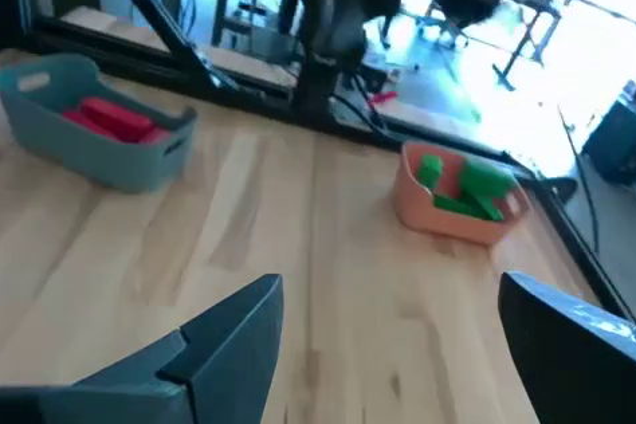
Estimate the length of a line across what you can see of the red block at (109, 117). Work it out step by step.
Physical span ≈ 6.9 cm
Endpoints: (81, 106), (147, 133)
Span in the image = √((147 - 81)² + (133 - 106)²) = 71 px
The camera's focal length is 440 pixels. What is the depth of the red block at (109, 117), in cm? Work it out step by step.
Distance from the camera = focal length × physical span / span in the image = 440 × 6.9 / 71 = 42.8 cm
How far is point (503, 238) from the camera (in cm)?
54.7
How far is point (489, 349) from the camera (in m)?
0.395
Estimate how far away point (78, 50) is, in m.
0.518
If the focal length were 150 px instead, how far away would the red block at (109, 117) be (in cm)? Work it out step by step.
Distance from the camera = focal length × physical span / span in the image = 150 × 6.9 / 71 = 14.6 cm
